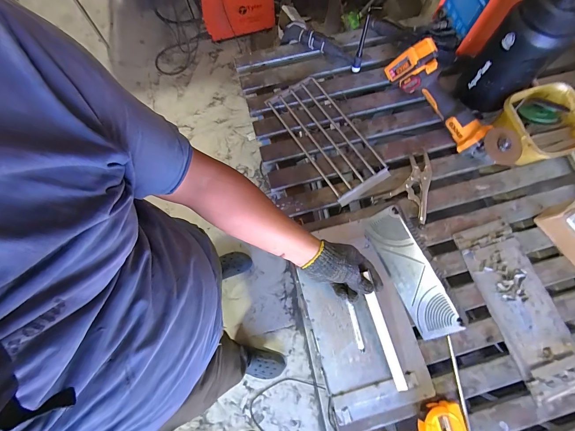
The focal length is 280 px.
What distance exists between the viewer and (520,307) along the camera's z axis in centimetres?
59.4

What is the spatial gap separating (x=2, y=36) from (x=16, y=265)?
0.525ft

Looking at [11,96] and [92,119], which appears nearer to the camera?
[11,96]

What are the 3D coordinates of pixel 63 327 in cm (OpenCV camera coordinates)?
(-20.2, 10.1, 25.5)

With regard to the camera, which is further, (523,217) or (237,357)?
(237,357)

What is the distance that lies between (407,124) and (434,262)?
14.08 inches

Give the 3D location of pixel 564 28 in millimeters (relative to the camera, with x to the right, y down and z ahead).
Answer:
(507, -342, 517)

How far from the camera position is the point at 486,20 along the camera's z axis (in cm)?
66.7

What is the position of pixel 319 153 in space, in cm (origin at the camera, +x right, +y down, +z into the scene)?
(8.2, -15.7, 71.5)

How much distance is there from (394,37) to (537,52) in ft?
1.194

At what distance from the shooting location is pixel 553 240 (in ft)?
2.073

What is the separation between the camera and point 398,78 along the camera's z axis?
734 mm

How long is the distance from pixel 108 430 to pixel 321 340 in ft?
1.278

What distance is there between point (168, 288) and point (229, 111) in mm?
1589

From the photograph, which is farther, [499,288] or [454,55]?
[454,55]

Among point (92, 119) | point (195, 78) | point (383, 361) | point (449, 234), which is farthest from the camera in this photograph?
point (195, 78)

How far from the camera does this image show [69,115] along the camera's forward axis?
0.754 ft

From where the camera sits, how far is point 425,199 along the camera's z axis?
67.5 cm

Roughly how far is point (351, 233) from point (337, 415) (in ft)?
1.211

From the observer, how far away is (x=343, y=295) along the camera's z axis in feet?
1.780

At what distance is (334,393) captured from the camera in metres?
0.560

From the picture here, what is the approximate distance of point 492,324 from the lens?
1.961 ft

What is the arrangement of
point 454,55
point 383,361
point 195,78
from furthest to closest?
point 195,78
point 454,55
point 383,361
